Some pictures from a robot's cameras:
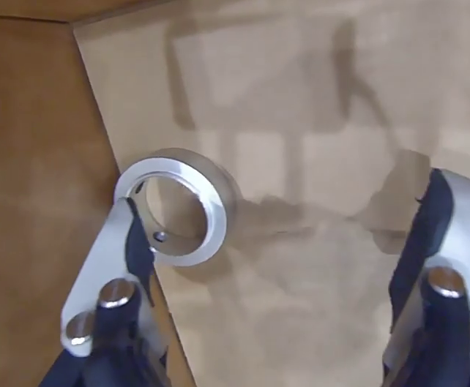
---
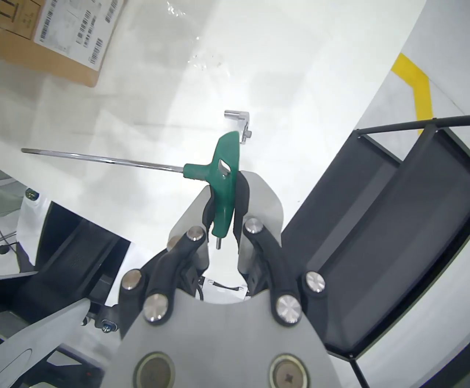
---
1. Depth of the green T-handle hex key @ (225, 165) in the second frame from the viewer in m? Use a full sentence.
The green T-handle hex key @ (225, 165) in the second frame lies at roughly 0.120 meters from the camera.
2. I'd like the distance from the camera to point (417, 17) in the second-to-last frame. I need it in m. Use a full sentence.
The camera is separated from point (417, 17) in the second-to-last frame by 0.103 meters.
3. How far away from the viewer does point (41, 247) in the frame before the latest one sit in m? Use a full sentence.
Point (41, 247) in the frame before the latest one sits 0.133 meters from the camera.
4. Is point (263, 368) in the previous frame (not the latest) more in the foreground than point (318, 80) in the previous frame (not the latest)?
No.
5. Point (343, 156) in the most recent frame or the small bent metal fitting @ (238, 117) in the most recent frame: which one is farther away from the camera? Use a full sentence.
Between point (343, 156) in the most recent frame and the small bent metal fitting @ (238, 117) in the most recent frame, the one lying at greater depth is point (343, 156) in the most recent frame.
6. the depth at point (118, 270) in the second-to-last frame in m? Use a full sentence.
From where the picture was taken, point (118, 270) in the second-to-last frame is about 0.097 meters away.
